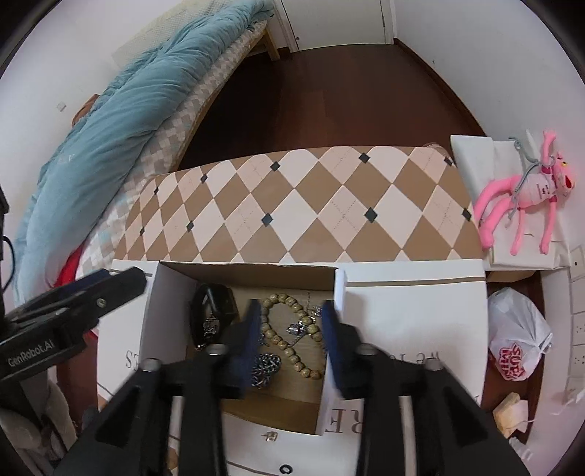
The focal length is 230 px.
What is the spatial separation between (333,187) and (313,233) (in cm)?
6.4

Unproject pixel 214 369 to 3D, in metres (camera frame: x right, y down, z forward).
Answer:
(-0.027, 0.043, 0.069)

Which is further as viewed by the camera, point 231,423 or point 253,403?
point 231,423

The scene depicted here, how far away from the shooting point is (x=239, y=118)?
114.6 centimetres

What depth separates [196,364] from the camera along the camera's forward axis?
0.069m

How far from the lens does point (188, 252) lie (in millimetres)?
284

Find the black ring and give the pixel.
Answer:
(285, 469)

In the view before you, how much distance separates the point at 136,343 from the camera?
0.836ft

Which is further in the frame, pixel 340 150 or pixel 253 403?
pixel 340 150

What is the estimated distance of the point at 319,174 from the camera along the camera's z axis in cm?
27.1

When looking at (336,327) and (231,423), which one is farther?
(231,423)

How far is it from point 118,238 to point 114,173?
14.0 centimetres

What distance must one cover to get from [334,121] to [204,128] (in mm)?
815

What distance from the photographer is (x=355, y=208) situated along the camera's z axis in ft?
0.794

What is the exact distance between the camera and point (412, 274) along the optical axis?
20.0cm

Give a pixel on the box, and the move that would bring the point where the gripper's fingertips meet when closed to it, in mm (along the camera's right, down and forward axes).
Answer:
[160, 311], offset (-135, 27, 68)

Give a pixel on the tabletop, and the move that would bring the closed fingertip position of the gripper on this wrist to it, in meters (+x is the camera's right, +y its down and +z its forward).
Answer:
(413, 307), offset (0.115, 0.019, 0.059)

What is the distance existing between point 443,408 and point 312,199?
24.3cm

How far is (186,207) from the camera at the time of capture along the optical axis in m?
0.317

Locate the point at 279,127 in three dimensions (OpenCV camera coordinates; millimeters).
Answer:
(-57, -605, 1015)
